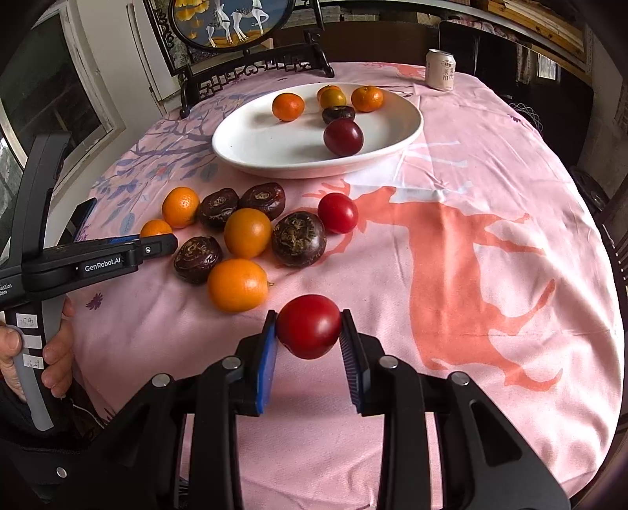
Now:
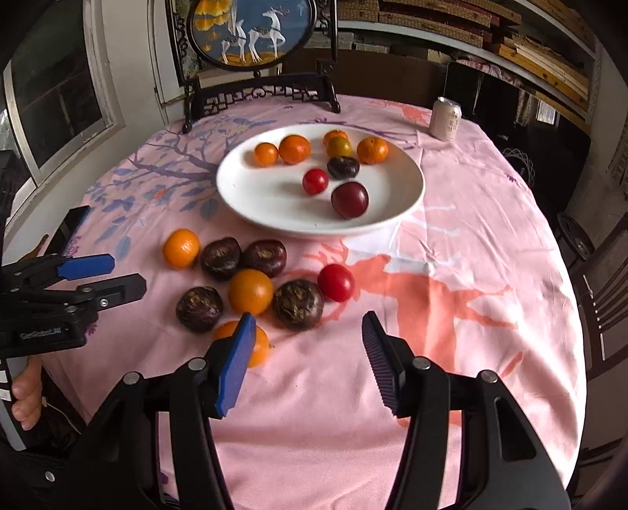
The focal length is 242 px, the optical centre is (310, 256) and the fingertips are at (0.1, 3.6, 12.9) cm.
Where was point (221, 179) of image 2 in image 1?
[216, 140]
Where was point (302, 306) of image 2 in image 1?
[301, 236]
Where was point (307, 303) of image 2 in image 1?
[306, 232]
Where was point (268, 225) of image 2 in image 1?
[263, 166]
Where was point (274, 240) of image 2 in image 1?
[271, 182]
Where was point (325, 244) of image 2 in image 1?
[325, 182]
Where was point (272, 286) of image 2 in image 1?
[270, 223]
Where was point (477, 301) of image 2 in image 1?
[496, 225]
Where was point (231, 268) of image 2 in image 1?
[228, 213]
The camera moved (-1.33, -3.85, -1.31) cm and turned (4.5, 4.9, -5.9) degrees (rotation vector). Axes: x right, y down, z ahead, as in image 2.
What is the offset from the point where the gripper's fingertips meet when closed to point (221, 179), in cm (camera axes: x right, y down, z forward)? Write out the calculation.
In image 1: (216, 140)
Lens distortion: too large to triangulate
Depth by eye ≈ 25.9 cm
Right of the camera ≈ -10.5 cm
Down from the camera ≈ -9.0 cm
From the fingertips = (right, down, depth) − fingertips = (-10.5, -9.0, 25.9) − (0.1, 3.6, 12.9) = (-10.6, -12.6, 13.0) cm
Would the fingertips close on that exact spot? no
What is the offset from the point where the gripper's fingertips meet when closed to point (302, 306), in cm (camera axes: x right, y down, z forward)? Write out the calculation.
In image 1: (301, 236)
Lens distortion: small
Without the rotation = (301, 236) rotated by (-4.5, -4.9, 5.9) degrees = (281, 253)
Disparity in y = 253 − 306 = -53 px
Pixels from centre = 253 − 256 = -3 px
Depth = (focal length × move down − pixels from centre × move ahead) ÷ disparity = (242 × (-3.85) − (-3) × (-1.31)) ÷ (-53) = (-931.7 − 3.93) ÷ (-53) = -935.63 ÷ (-53) = 17.7 cm
Right of the camera = (x − centre x) × depth ÷ focal length = (302 − 310) × 17.7 ÷ 242 = -0.6 cm
Down from the camera = (y − centre y) × depth ÷ focal length = (306 − 256) × 17.7 ÷ 242 = 3.7 cm
From the fingertips = (right, down, depth) − fingertips = (-0.6, 3.7, 17.7) − (0.1, 3.6, 12.9) = (-0.7, 0.1, 4.8) cm
Would the fingertips close on that exact spot? no
